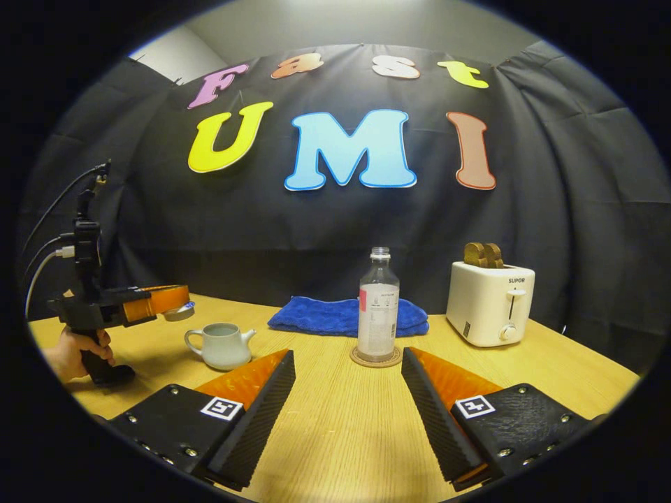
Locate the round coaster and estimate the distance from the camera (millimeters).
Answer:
[386, 363], 291 millimeters

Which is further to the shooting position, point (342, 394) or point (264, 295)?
point (264, 295)

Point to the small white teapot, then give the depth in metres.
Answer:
(221, 345), 0.242 metres

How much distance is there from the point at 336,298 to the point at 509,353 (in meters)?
0.431

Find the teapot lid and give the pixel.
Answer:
[180,311]

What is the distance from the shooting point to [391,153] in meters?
0.527

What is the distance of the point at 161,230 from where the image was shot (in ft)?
1.844

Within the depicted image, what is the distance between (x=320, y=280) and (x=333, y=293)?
0.051m

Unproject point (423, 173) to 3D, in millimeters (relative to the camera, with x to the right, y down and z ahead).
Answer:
(229, -234, 517)

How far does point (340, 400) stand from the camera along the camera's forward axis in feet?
0.685

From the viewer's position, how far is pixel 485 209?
504 mm

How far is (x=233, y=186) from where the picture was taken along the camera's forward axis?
0.578 meters

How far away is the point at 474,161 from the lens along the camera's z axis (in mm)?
502

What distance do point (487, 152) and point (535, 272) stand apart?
17.75 inches

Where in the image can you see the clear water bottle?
[377, 307]

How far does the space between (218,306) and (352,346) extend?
412 mm

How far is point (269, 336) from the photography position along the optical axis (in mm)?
393

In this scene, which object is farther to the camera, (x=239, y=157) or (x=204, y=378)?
(x=239, y=157)

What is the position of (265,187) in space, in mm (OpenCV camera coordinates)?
(-192, -199, 566)

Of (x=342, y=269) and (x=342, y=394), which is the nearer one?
(x=342, y=394)

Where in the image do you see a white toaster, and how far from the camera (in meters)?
(489, 303), 0.287 meters

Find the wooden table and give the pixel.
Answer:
[346,434]

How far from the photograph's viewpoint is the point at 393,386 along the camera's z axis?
0.764ft
